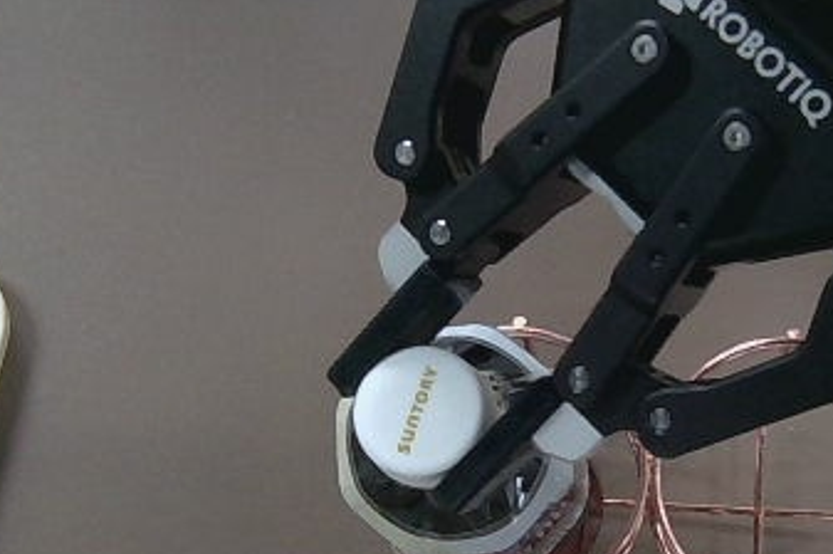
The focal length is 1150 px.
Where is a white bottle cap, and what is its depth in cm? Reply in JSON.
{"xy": [421, 409], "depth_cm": 25.6}
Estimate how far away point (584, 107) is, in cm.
22.2
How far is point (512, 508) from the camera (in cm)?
28.8
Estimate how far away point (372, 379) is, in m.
0.258
